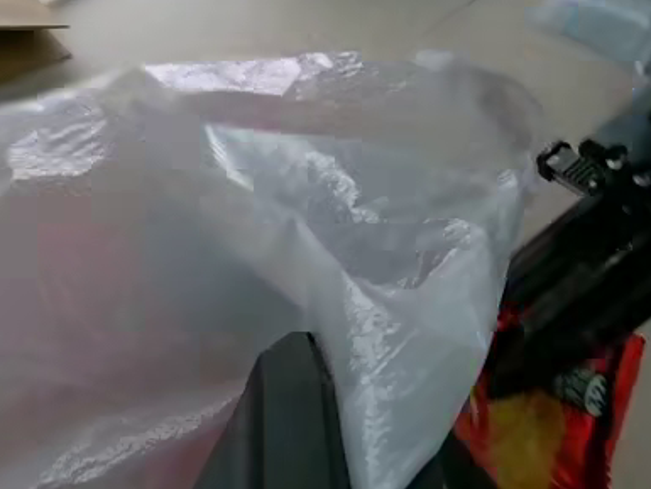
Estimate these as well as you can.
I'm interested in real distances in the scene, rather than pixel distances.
From the spot at pixel (332, 461) to the spot at pixel (628, 171) it is 146 mm.
In camera coordinates, the spot at pixel (584, 264) has a depth of 190 mm.
The depth of the spot at pixel (423, 296) is 81 mm.
The segment joining the spot at pixel (541, 447) and the spot at pixel (584, 264) has a length of 53 mm.
